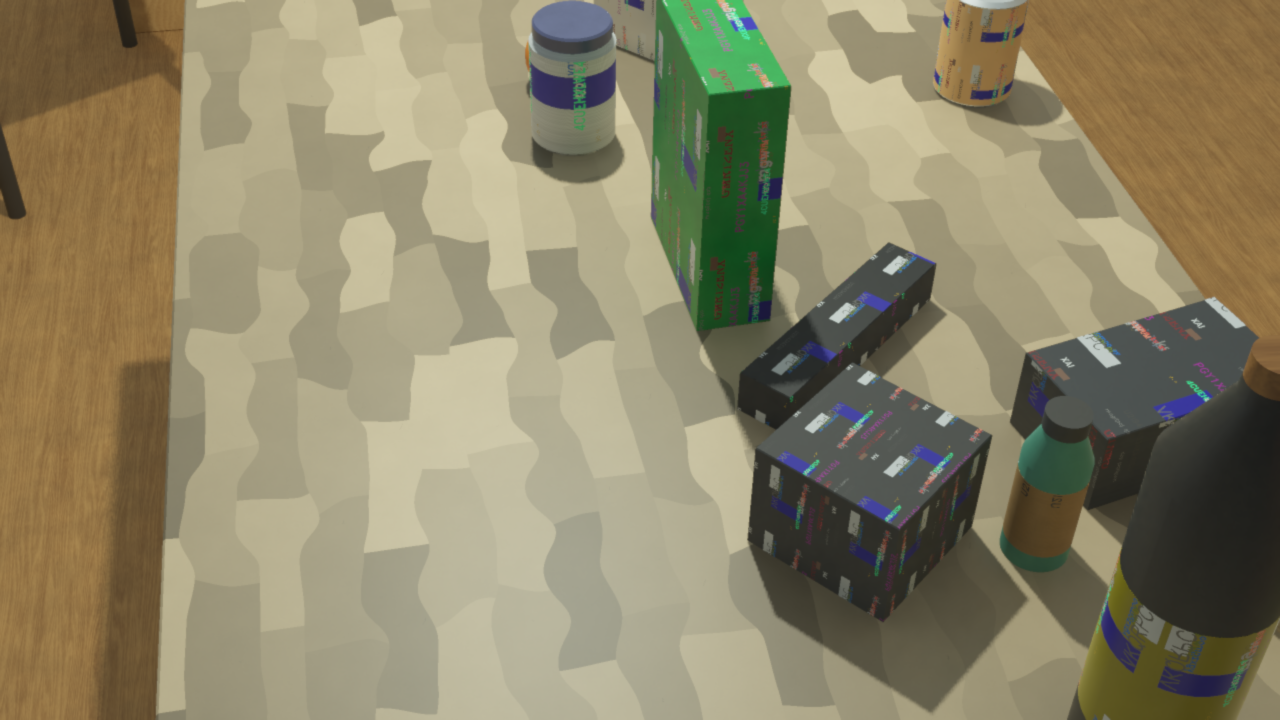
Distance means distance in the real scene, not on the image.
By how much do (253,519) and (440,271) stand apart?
0.970ft

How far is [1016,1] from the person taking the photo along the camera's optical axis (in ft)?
4.706

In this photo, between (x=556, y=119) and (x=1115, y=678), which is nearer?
(x=1115, y=678)

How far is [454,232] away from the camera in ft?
4.398

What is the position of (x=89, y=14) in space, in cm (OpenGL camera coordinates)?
(-104.4, 65.5, -302.3)

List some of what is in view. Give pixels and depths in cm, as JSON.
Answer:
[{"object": "jar", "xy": [572, 78], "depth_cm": 137.0}, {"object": "bottle", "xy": [1049, 487], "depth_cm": 101.4}]

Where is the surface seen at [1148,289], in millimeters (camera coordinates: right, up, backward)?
(414, 57, -1298)

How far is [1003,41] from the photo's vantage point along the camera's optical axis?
4.770 feet

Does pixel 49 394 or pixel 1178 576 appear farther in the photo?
pixel 49 394

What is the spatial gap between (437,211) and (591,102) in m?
0.166

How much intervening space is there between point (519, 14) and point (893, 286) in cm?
58.2

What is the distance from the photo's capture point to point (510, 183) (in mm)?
1396

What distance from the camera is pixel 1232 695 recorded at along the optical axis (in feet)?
2.842

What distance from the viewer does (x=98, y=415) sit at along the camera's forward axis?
2191mm

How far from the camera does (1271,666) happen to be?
100.9 centimetres

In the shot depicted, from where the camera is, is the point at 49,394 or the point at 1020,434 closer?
the point at 1020,434

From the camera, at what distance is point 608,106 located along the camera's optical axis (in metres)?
1.409

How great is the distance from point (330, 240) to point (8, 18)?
199.5 centimetres
